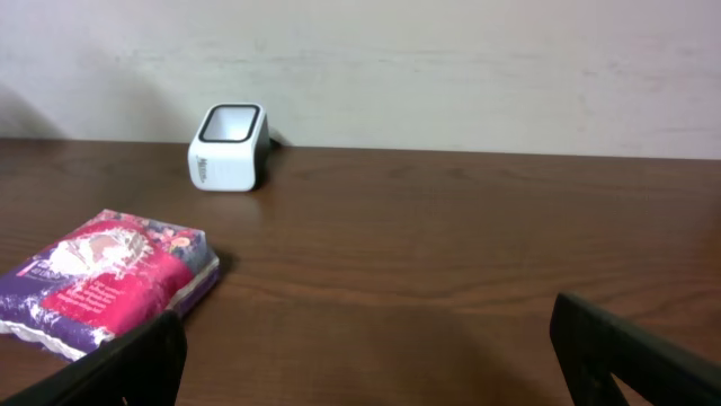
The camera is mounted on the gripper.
How far from the surface at x=242, y=40 is the surface at x=108, y=195?
292 mm.
quick q: the surface at x=433, y=47 under 260 mm from the cam? (yes/no)
No.
How far back from the lens is the surface at x=504, y=197?
475 mm.
